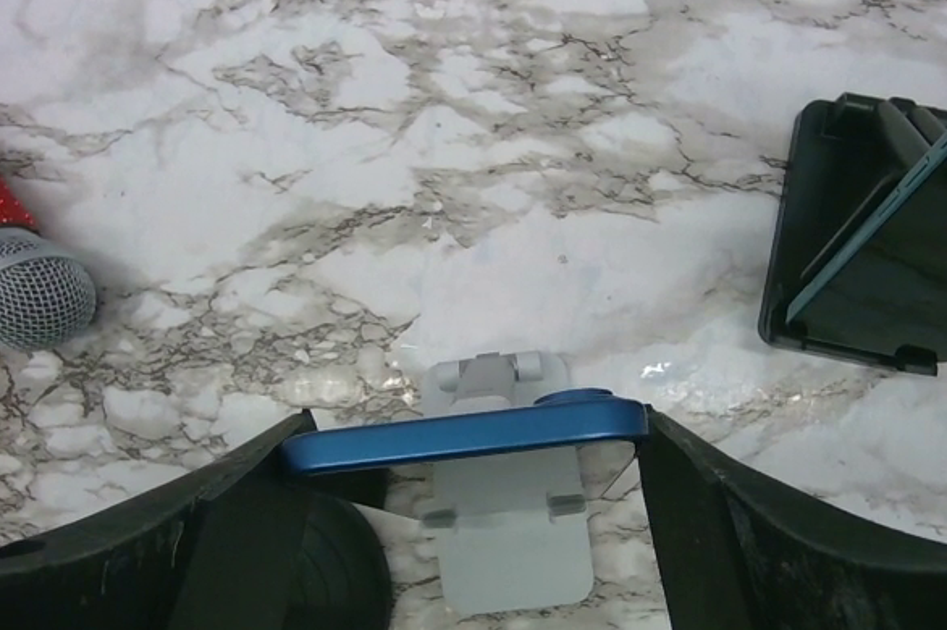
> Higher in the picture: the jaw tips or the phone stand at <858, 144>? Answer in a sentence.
The phone stand at <858, 144> is higher in the picture.
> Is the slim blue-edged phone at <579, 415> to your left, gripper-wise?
nope
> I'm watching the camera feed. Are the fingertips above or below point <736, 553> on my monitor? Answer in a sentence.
The fingertips appear above point <736, 553> in the photo.
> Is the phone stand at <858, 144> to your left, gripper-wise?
nope
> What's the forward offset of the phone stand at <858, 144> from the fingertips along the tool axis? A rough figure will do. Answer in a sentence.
Only counting the approach direction, the phone stand at <858, 144> is forward of the fingertip plane by 7 inches.
